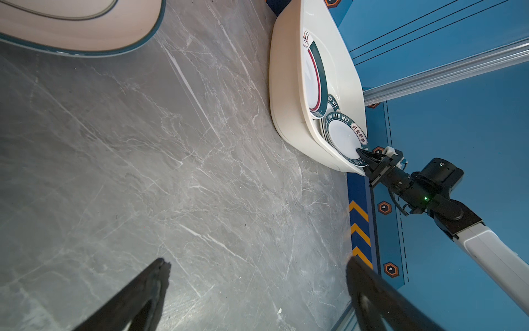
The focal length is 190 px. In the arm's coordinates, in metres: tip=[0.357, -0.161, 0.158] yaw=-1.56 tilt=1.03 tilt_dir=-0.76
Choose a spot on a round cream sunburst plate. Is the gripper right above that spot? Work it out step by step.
Round cream sunburst plate: pixel (74, 28)
Going straight down, the gripper lands at: (146, 236)
Offset right in the image ≈ -0.075 m
Offset up in the image ≈ 0.171 m
Image right, in the arm's axes = (cos(yaw), sin(yaw)) = (cos(-1.56), sin(-1.56)) = (0.011, -1.000)
Image up, in the arm's axes = (-sin(yaw), cos(yaw)) = (1.000, 0.011)
Move = offset right * image right + offset up * image up = -0.075 * (0.011, -1.000) + 0.171 * (1.000, 0.011) = (0.170, 0.077) m
New position = tip + move = (0.357, -0.161) + (0.170, 0.077) = (0.527, -0.084) m
Length of the move = sqrt(0.170^2 + 0.077^2) = 0.187 m
Lined up (within 0.02 m)? 0.187 >= 0.02, so no
